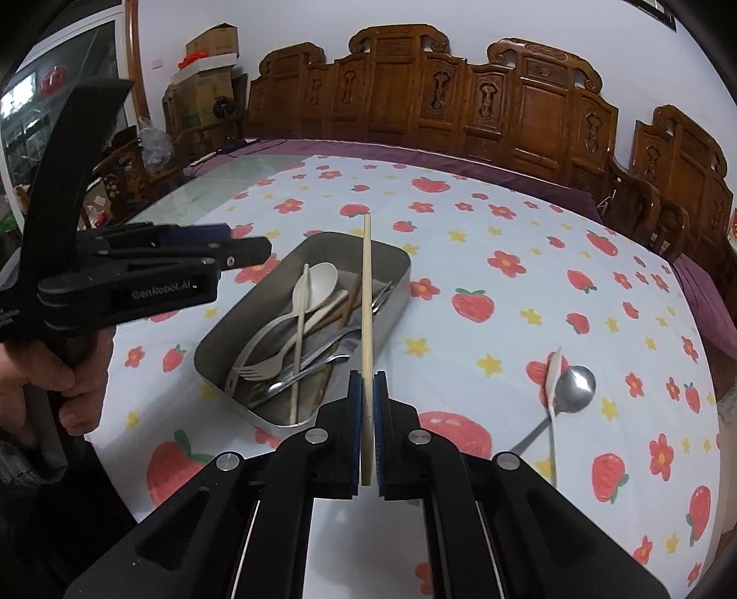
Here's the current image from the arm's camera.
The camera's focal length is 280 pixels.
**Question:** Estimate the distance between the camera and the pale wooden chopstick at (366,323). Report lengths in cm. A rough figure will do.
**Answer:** 15

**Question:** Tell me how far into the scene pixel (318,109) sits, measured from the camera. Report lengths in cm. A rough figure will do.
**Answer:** 128

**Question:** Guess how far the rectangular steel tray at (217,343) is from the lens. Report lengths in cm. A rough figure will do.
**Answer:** 22

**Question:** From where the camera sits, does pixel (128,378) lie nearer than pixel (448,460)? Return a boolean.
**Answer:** false

